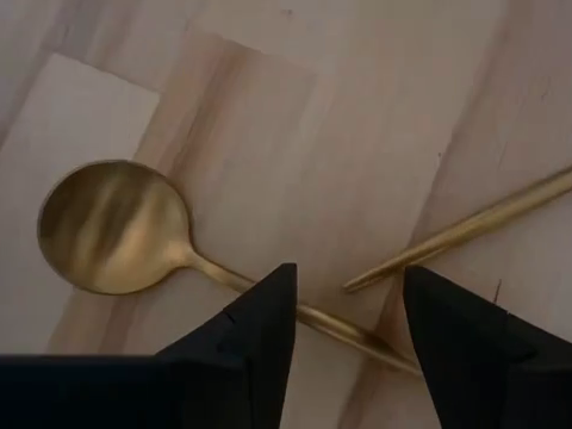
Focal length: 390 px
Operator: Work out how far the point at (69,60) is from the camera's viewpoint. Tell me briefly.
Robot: In camera coordinates, the point at (69,60) has a depth of 5 in.
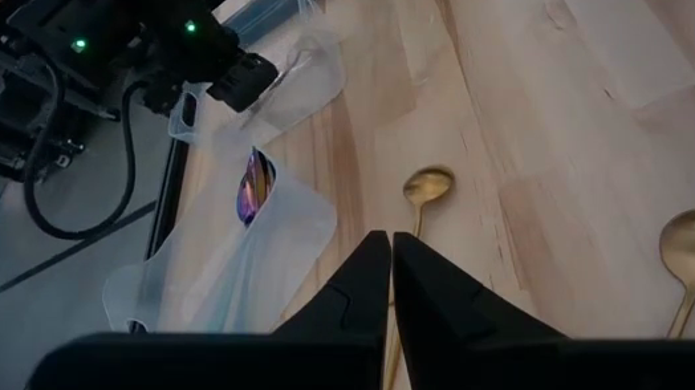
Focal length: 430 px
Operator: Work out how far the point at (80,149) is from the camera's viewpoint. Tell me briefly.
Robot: In camera coordinates, the point at (80,149) has a depth of 140 in.
